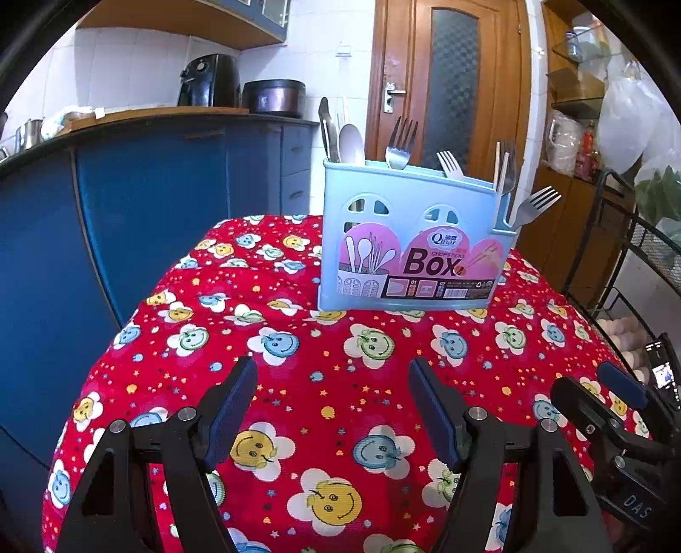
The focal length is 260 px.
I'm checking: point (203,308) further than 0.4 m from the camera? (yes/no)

no

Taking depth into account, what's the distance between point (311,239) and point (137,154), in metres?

0.410 m

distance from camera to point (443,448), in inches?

2.7 in

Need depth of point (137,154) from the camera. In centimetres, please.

36.0 cm

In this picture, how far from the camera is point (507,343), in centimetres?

21.2 cm

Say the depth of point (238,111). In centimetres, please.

61.4 cm

